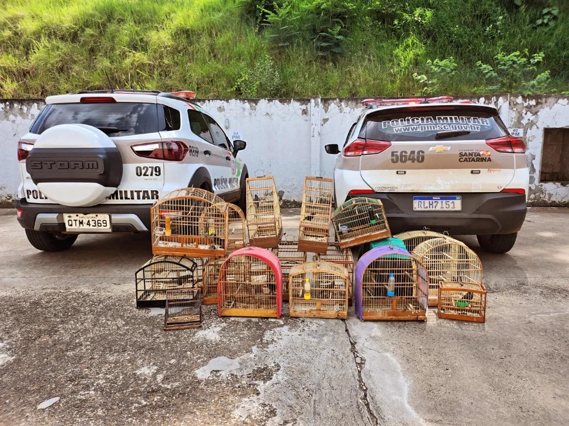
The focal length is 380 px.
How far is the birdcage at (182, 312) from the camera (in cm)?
300.4
